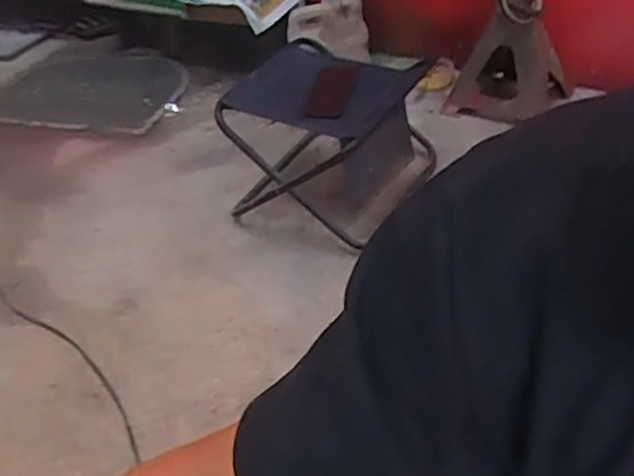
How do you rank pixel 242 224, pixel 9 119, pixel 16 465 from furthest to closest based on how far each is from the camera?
1. pixel 9 119
2. pixel 242 224
3. pixel 16 465

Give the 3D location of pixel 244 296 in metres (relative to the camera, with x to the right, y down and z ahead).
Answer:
(-0.133, 0.108, 1.174)

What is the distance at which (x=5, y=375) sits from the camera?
3.492 feet

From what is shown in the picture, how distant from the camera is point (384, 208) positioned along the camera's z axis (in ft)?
4.267

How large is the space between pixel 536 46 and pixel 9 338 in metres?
1.229

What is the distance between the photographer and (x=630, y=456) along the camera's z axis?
19.6cm

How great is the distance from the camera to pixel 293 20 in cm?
150.0

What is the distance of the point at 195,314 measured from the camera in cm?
115.2

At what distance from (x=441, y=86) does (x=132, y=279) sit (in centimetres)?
92.3

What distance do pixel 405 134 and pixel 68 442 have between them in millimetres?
840

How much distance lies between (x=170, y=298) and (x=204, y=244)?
150 mm

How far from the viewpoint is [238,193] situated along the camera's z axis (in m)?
1.416

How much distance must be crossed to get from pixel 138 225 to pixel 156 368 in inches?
15.46

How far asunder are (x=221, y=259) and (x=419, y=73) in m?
0.531

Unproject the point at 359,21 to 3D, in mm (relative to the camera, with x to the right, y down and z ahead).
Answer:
(100, -509, 1505)

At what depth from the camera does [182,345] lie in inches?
43.58

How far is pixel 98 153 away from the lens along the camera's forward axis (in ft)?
5.220

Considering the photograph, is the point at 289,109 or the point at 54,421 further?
the point at 289,109

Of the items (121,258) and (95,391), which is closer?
(95,391)

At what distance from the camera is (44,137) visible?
165.5 centimetres

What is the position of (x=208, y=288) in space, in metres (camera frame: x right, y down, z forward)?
(-0.203, 0.095, 1.193)

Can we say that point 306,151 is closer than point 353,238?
No

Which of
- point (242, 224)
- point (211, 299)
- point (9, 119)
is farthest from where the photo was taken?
point (9, 119)
